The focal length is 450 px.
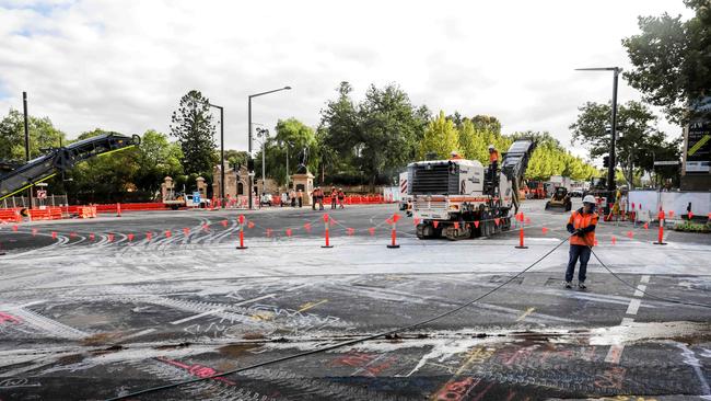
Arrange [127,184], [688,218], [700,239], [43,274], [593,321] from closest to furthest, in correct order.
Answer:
[593,321], [43,274], [700,239], [688,218], [127,184]

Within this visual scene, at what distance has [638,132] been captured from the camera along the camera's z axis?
3719cm

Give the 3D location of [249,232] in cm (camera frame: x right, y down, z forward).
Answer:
(-436, 133, 1877)

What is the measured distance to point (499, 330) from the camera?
5859 millimetres

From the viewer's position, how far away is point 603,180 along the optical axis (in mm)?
50906

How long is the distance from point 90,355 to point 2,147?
204 ft

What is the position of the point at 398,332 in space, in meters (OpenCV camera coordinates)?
(0.55, 1.68, 5.78)

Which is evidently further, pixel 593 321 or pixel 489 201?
pixel 489 201

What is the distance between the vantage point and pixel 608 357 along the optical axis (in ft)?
16.1

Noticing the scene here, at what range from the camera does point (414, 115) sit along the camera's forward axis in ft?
225

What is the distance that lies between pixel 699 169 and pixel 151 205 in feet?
143

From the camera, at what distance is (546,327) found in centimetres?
598

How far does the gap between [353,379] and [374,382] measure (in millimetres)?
215

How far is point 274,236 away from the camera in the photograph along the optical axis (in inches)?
685

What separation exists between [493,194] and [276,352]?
13.6 meters

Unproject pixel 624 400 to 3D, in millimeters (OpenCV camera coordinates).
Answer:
(2303, 1712, 3898)

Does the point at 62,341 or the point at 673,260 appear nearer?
the point at 62,341

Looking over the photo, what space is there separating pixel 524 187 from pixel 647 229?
4251cm

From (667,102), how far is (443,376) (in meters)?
20.5

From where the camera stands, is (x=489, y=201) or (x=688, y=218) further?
(x=688, y=218)

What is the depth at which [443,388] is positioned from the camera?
13.6 feet

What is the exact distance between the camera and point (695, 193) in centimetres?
2153

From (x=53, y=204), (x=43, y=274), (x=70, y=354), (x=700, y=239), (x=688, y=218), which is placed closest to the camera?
(x=70, y=354)
